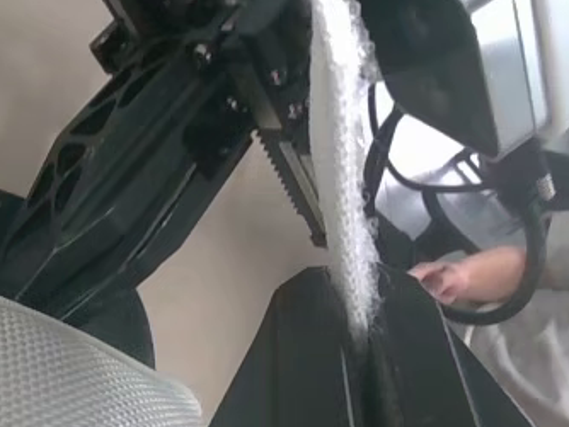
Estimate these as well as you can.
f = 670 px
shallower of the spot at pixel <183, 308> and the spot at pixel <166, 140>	spot at pixel <166, 140>
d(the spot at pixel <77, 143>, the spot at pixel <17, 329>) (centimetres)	5
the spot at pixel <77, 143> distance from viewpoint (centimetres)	14
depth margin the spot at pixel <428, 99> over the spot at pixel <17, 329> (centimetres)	4
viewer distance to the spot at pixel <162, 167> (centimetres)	14
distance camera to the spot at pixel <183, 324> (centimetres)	21
